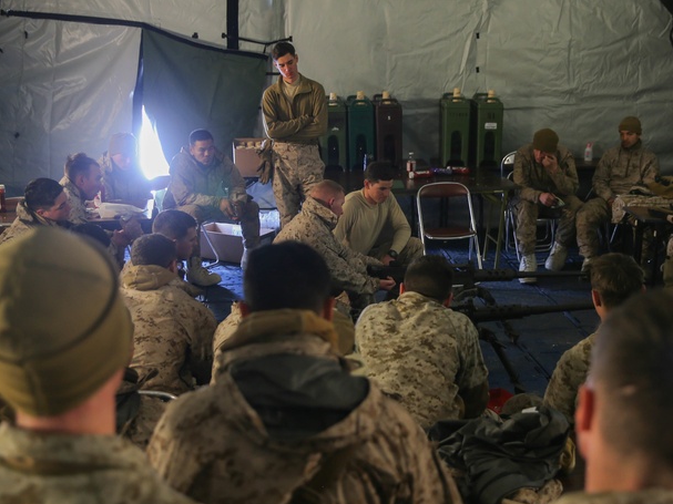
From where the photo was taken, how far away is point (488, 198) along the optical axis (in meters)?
8.30

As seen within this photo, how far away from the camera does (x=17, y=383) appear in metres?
1.25

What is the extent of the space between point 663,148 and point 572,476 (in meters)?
7.17

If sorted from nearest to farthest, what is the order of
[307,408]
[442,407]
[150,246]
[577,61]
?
[307,408], [442,407], [150,246], [577,61]

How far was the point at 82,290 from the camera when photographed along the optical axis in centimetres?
127

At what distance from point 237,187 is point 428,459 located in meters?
6.00

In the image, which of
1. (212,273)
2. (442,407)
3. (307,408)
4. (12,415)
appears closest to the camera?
(307,408)

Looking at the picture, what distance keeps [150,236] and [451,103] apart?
15.8ft

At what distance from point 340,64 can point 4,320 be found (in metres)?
7.82

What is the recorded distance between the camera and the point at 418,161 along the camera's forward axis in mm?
8715

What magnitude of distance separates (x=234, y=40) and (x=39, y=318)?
7.73 m

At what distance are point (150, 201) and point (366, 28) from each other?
8.68 ft

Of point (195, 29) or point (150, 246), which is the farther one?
point (195, 29)

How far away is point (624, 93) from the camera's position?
904 cm

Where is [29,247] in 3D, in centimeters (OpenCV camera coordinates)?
(-42, -1, 128)

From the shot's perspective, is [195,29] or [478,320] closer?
[478,320]

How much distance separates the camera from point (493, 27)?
882 cm

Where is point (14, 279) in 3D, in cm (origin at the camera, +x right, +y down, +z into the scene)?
(-43, 4, 125)

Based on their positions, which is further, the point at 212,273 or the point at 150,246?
the point at 212,273

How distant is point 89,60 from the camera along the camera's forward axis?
8719 mm

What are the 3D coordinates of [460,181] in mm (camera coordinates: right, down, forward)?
(1126, -643, 8089)

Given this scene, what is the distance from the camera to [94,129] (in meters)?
8.87

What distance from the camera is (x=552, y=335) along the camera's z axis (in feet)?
20.8
